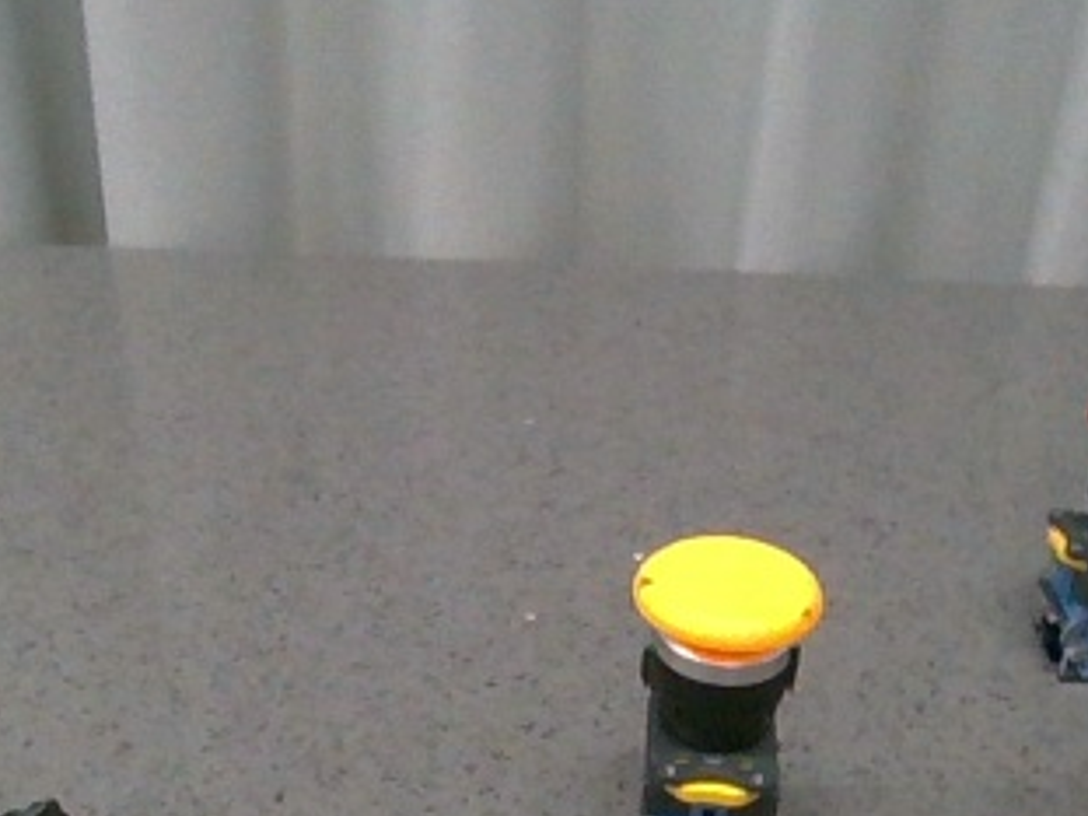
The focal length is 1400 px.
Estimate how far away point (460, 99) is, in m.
0.66
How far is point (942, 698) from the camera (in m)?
0.38
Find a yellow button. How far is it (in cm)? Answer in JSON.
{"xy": [718, 593], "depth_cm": 28.4}
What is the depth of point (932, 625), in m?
0.41
